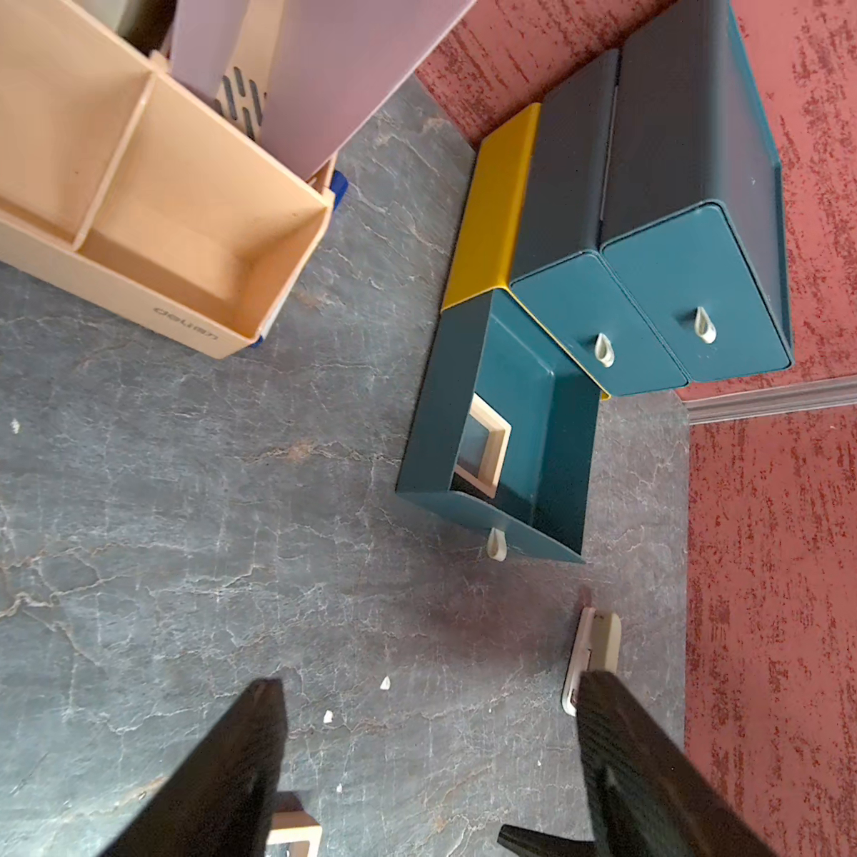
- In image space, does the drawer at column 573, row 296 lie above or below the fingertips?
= above
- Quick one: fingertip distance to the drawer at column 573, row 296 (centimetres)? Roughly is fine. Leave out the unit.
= 32
